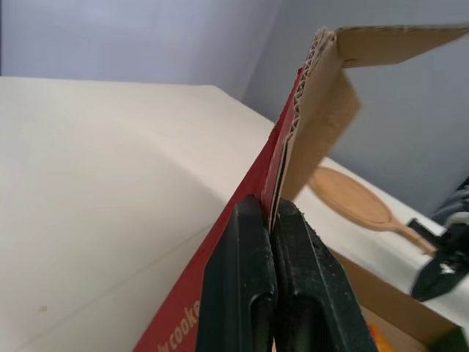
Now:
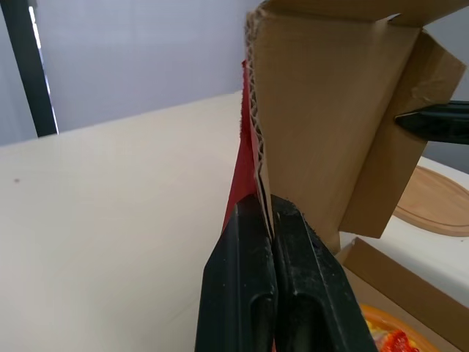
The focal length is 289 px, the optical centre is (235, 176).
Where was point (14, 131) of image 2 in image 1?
out of view
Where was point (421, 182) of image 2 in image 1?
[350, 188]
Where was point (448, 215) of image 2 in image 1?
[368, 213]
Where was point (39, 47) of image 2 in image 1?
out of view
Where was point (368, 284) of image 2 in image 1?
hidden
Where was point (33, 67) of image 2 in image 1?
out of view
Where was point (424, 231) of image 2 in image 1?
[352, 223]
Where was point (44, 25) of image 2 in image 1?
out of view
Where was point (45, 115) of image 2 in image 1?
out of view
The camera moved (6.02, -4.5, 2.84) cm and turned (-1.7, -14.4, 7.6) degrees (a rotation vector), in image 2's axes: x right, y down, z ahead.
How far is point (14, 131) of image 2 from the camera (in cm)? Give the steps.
Match in image 1: out of view, so can't triangulate
Depth by eye: about 54.4 cm
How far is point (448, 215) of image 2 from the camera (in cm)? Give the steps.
Match in image 1: (368, 213)
Lens distortion: small
Without the rotation = (368, 213) rotated by (1.7, 14.4, -7.6) degrees = (473, 184)
Parallax in y = 184 - 215 = -31 px
Pixels from centre = 184 - 176 = 8 px
Depth = (focal length * move down - pixels from centre * move ahead) / parallax = (289 * (-4.5) - 8 * 2.84) / (-31) = (-1300.5 - 22.72) / (-31) = -1323.22 / (-31) = 42.7 cm
